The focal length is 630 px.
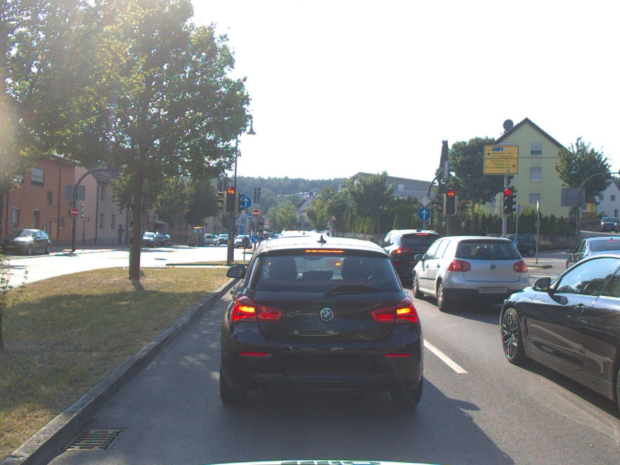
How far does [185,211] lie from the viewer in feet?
259

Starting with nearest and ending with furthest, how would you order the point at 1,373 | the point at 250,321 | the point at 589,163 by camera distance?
the point at 250,321
the point at 1,373
the point at 589,163

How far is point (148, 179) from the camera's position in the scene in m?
15.5

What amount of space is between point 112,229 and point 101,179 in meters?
5.85

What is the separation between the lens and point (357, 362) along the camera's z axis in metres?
4.77

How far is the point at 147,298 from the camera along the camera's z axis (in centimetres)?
1281

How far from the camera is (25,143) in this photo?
7.22 m

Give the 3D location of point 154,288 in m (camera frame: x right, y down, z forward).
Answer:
(-3.81, 1.29, 15.22)

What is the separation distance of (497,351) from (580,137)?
188 ft

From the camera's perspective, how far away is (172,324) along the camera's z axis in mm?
9323

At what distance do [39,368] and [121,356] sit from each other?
0.99m

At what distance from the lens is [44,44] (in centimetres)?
605

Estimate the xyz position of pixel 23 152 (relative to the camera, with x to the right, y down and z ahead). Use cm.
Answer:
(-348, -93, 753)

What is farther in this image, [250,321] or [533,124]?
[533,124]

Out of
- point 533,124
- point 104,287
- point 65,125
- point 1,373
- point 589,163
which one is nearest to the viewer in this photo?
point 1,373

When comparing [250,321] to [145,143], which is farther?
[145,143]

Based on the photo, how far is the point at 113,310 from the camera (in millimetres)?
10919

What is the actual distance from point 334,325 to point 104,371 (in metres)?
2.74

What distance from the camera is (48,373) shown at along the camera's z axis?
596cm

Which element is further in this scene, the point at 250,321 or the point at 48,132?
the point at 48,132

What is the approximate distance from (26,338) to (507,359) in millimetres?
6011

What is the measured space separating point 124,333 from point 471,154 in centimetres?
5015

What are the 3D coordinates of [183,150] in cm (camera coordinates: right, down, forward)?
(-321, -196, 1576)
